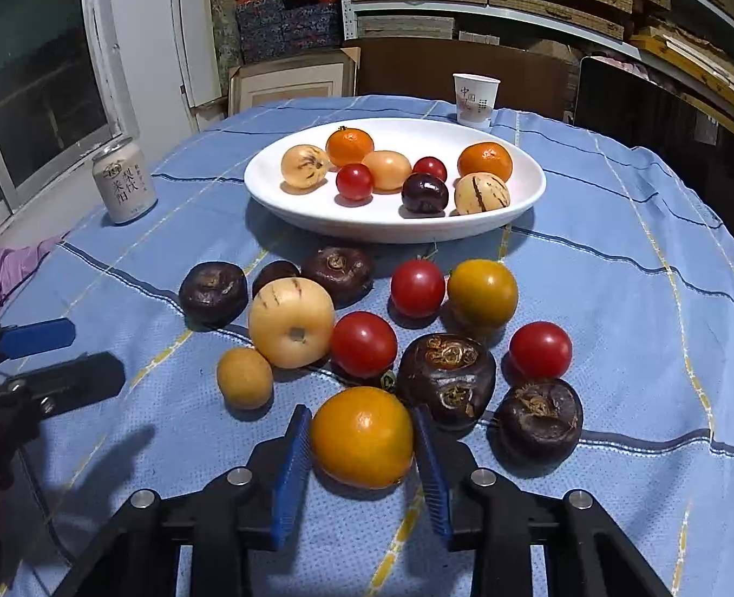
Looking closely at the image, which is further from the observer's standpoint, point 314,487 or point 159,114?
point 159,114

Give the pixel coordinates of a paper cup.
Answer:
(475, 99)

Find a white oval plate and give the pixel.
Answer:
(524,200)

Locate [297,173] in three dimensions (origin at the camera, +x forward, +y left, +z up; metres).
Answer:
(0.260, 0.056, 0.104)

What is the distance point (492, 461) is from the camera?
0.12 meters

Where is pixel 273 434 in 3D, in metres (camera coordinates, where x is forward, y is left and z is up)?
(0.135, 0.042, -0.060)

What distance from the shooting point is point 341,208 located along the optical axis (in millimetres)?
252

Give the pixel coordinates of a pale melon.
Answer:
(291, 322)

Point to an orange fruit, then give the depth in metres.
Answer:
(361, 436), 0.101 metres

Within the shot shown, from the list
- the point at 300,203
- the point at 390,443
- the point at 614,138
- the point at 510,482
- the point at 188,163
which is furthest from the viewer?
the point at 614,138

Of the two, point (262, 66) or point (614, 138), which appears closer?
point (614, 138)

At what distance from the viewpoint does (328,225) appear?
19.2 cm

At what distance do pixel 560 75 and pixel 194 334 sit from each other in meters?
1.40

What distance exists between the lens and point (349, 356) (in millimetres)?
144

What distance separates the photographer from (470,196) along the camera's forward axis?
208mm

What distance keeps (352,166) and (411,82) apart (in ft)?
3.87

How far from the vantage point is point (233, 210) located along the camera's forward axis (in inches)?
11.23

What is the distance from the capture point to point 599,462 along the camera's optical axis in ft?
0.37

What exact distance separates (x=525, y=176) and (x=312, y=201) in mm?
182

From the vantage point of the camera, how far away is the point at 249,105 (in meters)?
1.32

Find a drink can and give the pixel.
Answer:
(124, 183)

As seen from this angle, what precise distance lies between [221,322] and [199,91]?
1605 millimetres
